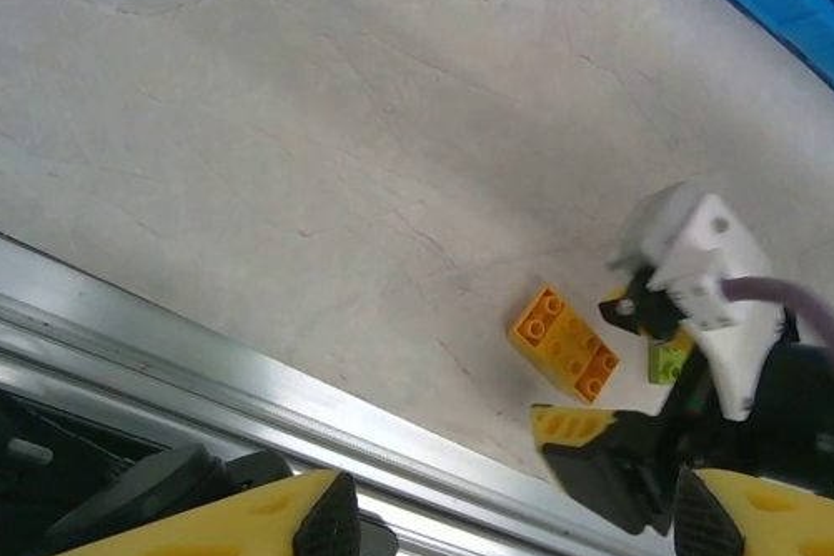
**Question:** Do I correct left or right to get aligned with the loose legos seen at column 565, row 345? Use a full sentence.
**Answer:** Compared with the jaws, the loose legos seen at column 565, row 345 is off to the right.

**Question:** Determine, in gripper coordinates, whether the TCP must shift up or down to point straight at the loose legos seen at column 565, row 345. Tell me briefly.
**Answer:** It's down in the gripper's frame.

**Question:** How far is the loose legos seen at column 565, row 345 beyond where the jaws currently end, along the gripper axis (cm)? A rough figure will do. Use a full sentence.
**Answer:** The forward distance from the fingertips along the gripper's axis to the loose legos seen at column 565, row 345 is 22 cm.

